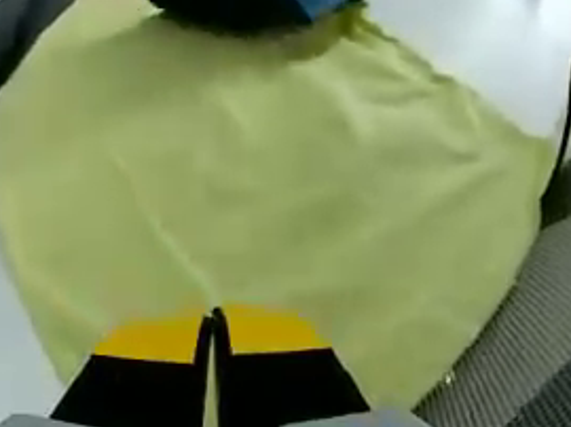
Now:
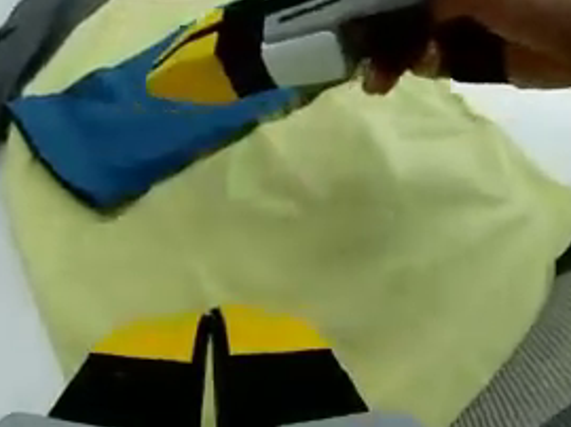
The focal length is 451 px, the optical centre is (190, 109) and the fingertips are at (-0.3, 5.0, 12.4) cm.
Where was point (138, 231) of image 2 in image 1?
[113, 219]
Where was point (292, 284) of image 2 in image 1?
[268, 257]
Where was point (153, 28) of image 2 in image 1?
[116, 24]
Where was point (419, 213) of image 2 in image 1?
[390, 175]
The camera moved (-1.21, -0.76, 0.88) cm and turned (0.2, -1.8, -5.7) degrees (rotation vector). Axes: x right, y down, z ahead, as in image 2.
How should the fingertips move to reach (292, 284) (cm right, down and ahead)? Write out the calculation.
Match in image 1: (268, 257)
Lens distortion: too large to triangulate
Estimated depth ≈ 20.0 cm
Right of the camera ≈ 4.9 cm
Down from the camera ≈ 8.4 cm
From the fingertips = (right, down, depth) − fingertips = (4.9, 8.4, 20.0) − (-0.3, 5.0, 12.4) = (5.2, 3.4, 7.6) cm
Between the fingers? no
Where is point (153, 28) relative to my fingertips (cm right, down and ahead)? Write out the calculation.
Match in image 1: (116, 24)
Lens distortion: small
Corrected for the turn = (116, 24) rotated by (-0.2, 1.8, 5.7) degrees = (139, 20)
Shift in x = 139 − 153 = -14 px
Pixels from centre = 139 − 190 = -51 px
Depth = (focal length × move right − pixels from centre × move ahead) / shift = (451 × (-1.21) − (-51) × 0.88) / (-14) = (-545.71 − (-44.88)) / (-14) = -500.83 / (-14) = 35.8 cm
Right of the camera = (x − centre x) × depth / focal length = (153 − 190) × 35.8 / 451 = -2.9 cm
Down from the camera = (y − centre y) × depth / focal length = (28 − 109) × 35.8 / 451 = -6.4 cm
From the fingertips = (right, down, depth) − fingertips = (-2.9, -6.4, 35.8) − (-0.3, 5.0, 12.4) = (-2.6, -11.4, 23.4) cm
Between the fingers? no
